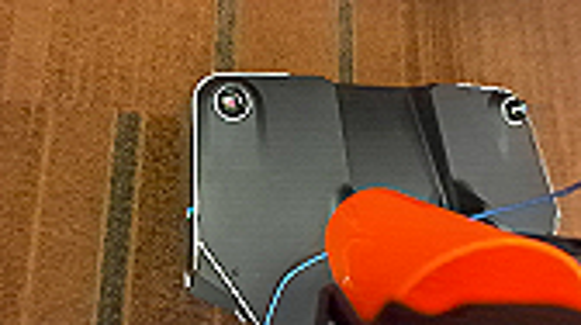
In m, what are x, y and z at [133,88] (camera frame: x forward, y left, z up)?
(0.686, 0.344, 0.163)

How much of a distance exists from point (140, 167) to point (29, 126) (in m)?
0.222

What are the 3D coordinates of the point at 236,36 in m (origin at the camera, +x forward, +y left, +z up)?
(0.771, 0.132, 0.311)

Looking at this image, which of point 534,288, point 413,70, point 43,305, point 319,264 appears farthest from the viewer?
point 413,70

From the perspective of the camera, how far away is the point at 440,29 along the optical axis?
971 mm

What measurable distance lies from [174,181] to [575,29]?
1.488 metres

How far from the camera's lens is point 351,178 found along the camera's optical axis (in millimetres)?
491

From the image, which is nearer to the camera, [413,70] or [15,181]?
[15,181]

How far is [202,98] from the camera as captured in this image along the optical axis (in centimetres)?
45.2

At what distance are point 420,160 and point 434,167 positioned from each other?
30 mm

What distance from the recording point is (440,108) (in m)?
0.568

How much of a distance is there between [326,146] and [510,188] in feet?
1.200

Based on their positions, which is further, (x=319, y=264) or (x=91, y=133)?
(x=91, y=133)

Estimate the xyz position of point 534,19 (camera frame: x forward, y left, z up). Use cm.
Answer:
(109.7, -85.5, 50.4)

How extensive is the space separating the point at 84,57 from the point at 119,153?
223 mm

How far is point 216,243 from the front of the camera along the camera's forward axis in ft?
1.346

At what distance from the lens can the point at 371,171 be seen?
50.9cm

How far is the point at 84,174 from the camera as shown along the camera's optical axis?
25.11 inches

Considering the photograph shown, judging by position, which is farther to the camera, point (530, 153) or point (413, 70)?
point (413, 70)

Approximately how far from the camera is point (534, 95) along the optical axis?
3.433 feet

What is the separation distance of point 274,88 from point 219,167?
0.148m

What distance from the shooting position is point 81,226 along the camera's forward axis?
62.4cm

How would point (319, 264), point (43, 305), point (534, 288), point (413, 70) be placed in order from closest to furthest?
point (534, 288)
point (319, 264)
point (43, 305)
point (413, 70)
